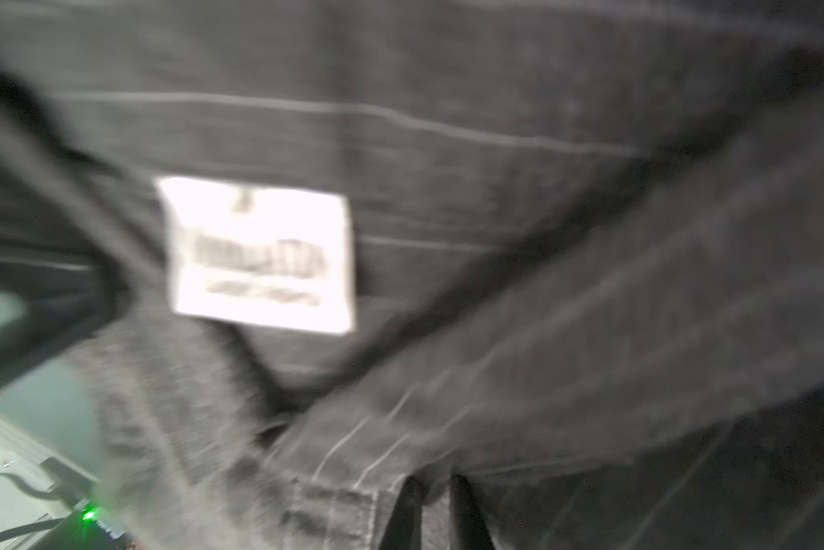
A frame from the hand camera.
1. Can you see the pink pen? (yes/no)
No.
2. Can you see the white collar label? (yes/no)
Yes.
